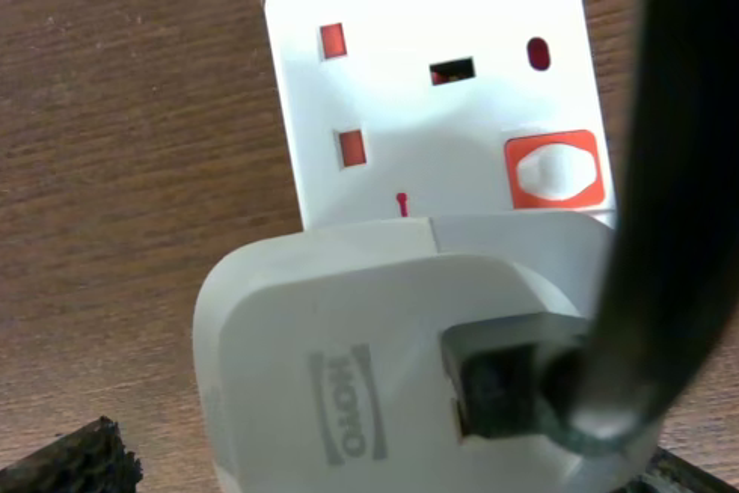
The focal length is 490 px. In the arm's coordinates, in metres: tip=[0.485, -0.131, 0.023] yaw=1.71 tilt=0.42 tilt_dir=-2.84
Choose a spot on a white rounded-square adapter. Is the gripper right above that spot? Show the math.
White rounded-square adapter: at (337, 332)
Spot straight below the gripper: (362, 449)
Offset right in the image ≈ -0.002 m
Offset up in the image ≈ 0.026 m
Image right, in the arm's axes = (cos(yaw), sin(yaw)) = (cos(1.71), sin(1.71)) = (-0.139, 0.990)
Image up, in the arm's axes = (-sin(yaw), cos(yaw)) = (-0.990, -0.139)
Move = offset right * image right + offset up * image up = -0.002 * (-0.139, 0.990) + 0.026 * (-0.990, -0.139) = (-0.025, -0.006) m
Goal = tip + move = (0.485, -0.131) + (-0.025, -0.006) = (0.460, -0.137) m
Length of the move = sqrt((-0.025)^2 + (-0.006)^2) = 0.026 m
Lined up (within 0.02 m)? 0.026 >= 0.02, so no
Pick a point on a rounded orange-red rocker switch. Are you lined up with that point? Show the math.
Rounded orange-red rocker switch: at (551, 171)
Spot straight below the gripper: (362, 449)
Offset right in the image ≈ 0.039 m
Offset up in the image ≈ 0.056 m
Image right, in the arm's axes = (cos(yaw), sin(yaw)) = (cos(1.71), sin(1.71)) = (-0.139, 0.990)
Image up, in the arm's axes = (-sin(yaw), cos(yaw)) = (-0.990, -0.139)
Move = offset right * image right + offset up * image up = 0.039 * (-0.139, 0.990) + 0.056 * (-0.990, -0.139) = (-0.061, 0.031) m
Goal = tip + move = (0.485, -0.131) + (-0.061, 0.031) = (0.424, -0.100) m
Length of the move = sqrt((-0.061)^2 + 0.031^2) = 0.068 m
Lined up (within 0.02 m)? 0.068 >= 0.02, so no
